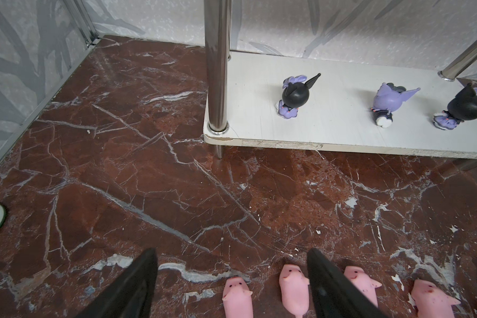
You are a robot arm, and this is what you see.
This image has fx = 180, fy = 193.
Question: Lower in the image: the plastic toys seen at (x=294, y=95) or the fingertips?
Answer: the fingertips

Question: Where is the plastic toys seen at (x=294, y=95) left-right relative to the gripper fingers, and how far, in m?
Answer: 0.082 meters right

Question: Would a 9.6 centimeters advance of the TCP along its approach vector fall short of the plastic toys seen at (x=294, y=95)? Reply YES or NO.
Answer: YES

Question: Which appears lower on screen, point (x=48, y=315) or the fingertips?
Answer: point (x=48, y=315)

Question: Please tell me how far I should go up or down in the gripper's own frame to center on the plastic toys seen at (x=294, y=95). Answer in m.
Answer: 0.048 meters up

